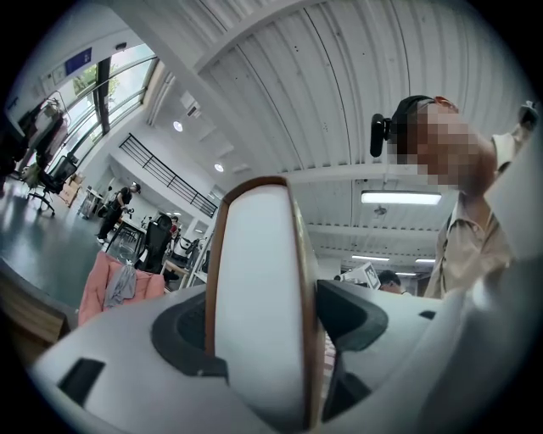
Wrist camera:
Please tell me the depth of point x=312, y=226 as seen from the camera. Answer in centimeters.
Approx. 349.8 cm

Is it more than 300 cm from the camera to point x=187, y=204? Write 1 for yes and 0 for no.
1

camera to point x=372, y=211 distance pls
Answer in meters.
Approx. 2.221 m

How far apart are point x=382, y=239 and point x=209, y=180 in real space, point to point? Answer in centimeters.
Approx. 848.6 cm

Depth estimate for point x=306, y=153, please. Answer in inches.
Approx. 66.9 in

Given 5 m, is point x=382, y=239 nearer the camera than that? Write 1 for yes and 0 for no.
1

